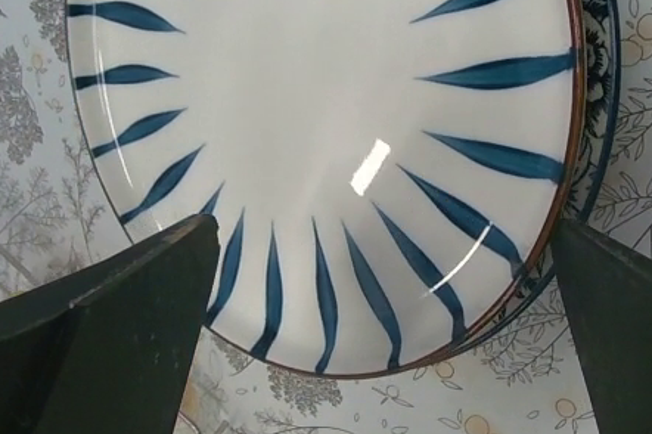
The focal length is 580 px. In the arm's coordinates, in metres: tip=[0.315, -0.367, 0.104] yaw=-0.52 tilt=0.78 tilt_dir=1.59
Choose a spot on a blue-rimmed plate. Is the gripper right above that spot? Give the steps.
Blue-rimmed plate: pixel (323, 28)
Where the gripper would land: (434, 196)
Error right in the image ≈ -0.044 m
Error up in the image ≈ 0.050 m
Image right, in the arm's axes = (cos(yaw), sin(yaw)) = (cos(-0.52), sin(-0.52)) = (0.868, -0.497)
Image up, in the arm's axes = (-sin(yaw), cos(yaw)) = (0.497, 0.868)
Move = error right × image right + error up × image up = -0.044 × (0.868, -0.497) + 0.050 × (0.497, 0.868) = (-0.013, 0.065) m
Goal = tip + move = (0.315, -0.367) + (-0.013, 0.065) = (0.302, -0.302) m
Distance to move = √((-0.013)² + 0.065²) = 0.066 m
Lined up (within 0.02 m)? 0.066 ≥ 0.02, so no
